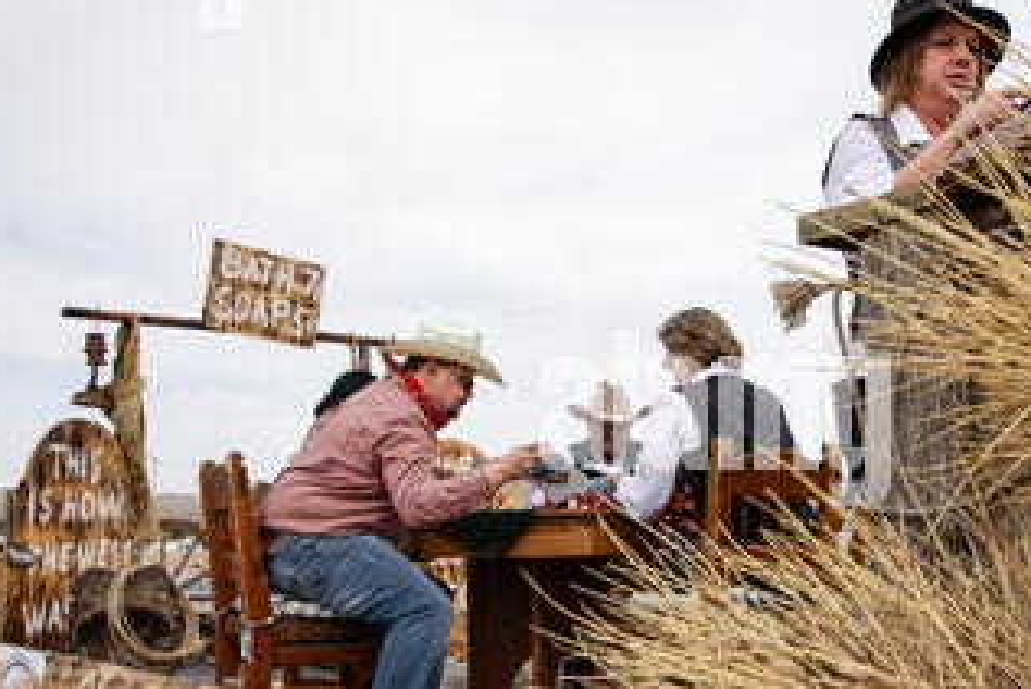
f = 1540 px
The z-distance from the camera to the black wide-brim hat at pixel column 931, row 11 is 321 cm.
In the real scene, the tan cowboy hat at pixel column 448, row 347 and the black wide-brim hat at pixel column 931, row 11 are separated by 177 cm, point to point.
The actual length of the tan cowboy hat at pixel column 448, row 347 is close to 35 cm.
